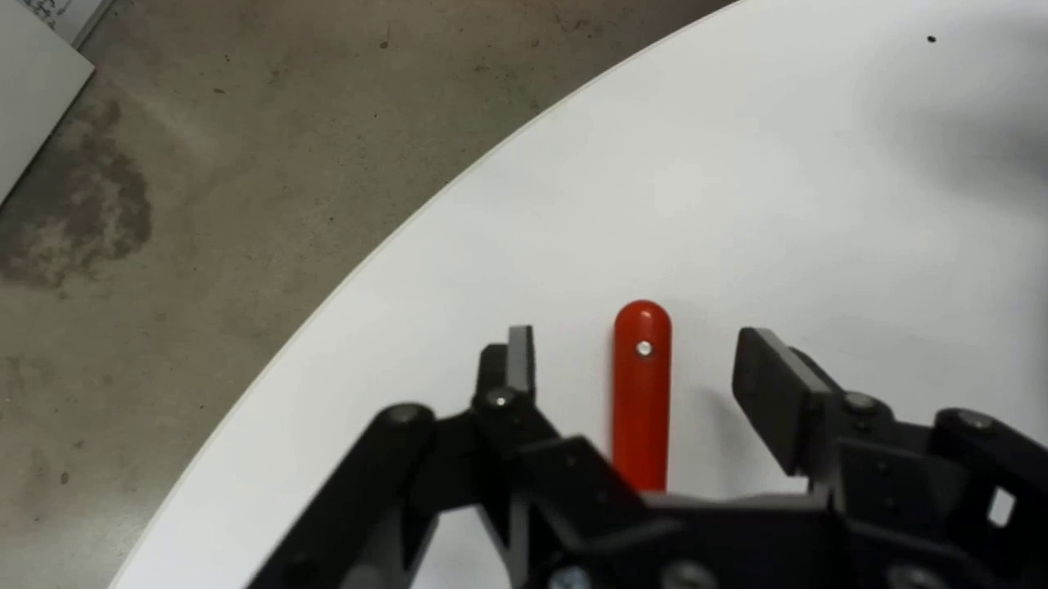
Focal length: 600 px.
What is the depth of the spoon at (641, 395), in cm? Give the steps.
Physical size ≈ 1.8 cm
Endpoints: (611, 395), (670, 396)
Apparent size = √((670 − 611)² + (396 − 395)²) = 59 px
Distance from the camera = focal length × physical size / apparent size = 600 × 1.8 / 59 = 18.3 cm
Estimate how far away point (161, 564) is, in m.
0.195
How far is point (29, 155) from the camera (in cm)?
110.5
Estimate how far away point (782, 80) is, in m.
0.217
